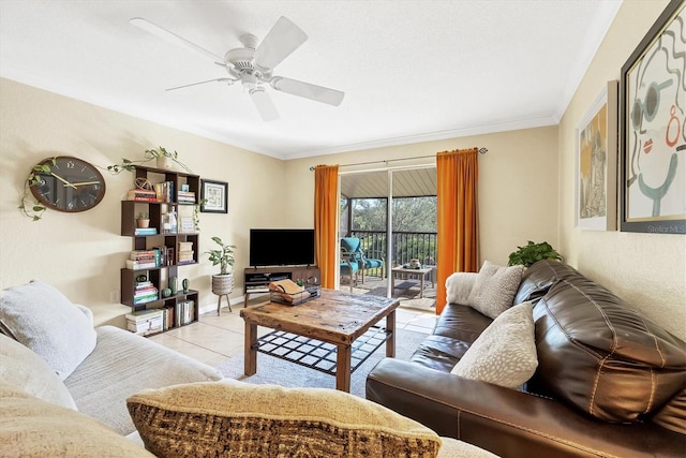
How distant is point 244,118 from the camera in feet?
10.9

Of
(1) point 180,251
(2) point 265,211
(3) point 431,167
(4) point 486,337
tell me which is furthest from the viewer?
(2) point 265,211

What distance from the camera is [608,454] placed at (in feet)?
2.26

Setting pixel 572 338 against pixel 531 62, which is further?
pixel 531 62

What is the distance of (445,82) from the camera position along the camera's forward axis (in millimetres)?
2451

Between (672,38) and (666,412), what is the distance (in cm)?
121

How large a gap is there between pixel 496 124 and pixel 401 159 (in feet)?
4.03

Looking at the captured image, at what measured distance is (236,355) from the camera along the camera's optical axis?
2.61 m

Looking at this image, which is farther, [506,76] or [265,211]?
[265,211]

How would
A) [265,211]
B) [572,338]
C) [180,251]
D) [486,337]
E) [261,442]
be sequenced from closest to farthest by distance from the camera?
[261,442], [572,338], [486,337], [180,251], [265,211]

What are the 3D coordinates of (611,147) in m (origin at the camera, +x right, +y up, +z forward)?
(1.37, 0.41, 1.47)

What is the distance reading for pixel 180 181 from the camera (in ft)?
11.8

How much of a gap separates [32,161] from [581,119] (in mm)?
4342

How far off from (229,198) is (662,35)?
419cm

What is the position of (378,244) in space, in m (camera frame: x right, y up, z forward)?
(0.59, -0.25, 4.79)

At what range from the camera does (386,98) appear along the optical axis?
2764mm

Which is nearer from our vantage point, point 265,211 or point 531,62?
point 531,62

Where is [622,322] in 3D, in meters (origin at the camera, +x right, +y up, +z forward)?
(0.85, -0.28, 0.88)

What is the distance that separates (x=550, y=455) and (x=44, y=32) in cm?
325

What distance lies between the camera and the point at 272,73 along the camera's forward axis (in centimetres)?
212

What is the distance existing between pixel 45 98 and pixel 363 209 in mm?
3734

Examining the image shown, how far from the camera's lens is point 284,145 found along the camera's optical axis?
14.6ft

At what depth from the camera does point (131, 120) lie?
10.1 ft
